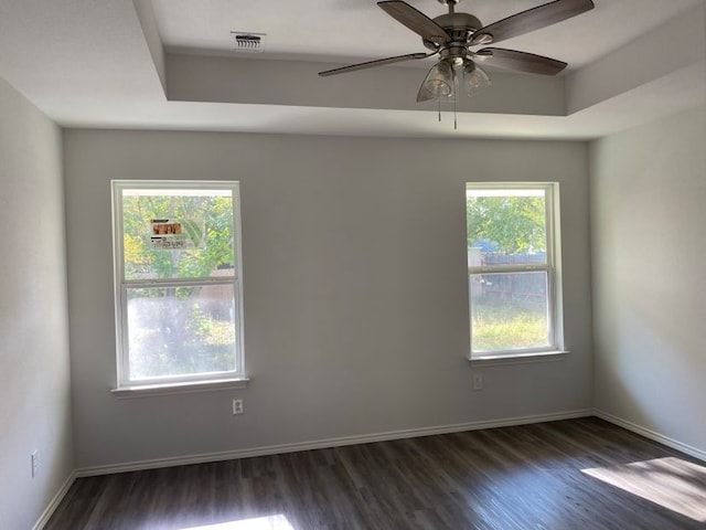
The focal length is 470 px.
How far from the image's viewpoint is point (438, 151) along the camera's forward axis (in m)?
3.80

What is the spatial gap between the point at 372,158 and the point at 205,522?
267 centimetres

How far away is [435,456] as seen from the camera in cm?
338

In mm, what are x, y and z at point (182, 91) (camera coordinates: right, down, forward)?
(-979, -998, 2711)

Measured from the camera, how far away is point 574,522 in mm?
2514

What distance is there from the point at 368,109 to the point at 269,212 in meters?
1.07

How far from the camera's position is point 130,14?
1.75 m

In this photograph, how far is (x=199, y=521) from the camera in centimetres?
262

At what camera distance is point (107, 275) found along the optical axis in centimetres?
327

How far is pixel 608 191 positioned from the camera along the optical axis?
12.9 ft

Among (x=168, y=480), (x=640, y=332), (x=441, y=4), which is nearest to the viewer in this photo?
(x=441, y=4)

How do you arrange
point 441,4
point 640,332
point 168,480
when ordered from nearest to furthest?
point 441,4 < point 168,480 < point 640,332

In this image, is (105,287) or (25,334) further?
(105,287)

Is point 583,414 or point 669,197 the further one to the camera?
point 583,414

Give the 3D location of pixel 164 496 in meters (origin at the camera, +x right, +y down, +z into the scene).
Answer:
(-1.16, 1.43, 2.92)

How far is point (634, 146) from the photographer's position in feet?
12.0

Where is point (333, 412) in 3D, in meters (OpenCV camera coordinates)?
(-0.15, 1.13, 3.63)

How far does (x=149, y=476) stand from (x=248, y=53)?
280 cm

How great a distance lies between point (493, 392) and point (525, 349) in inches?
19.0

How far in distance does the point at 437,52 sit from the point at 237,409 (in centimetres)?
273

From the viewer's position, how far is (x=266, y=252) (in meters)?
3.51

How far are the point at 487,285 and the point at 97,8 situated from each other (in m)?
3.30
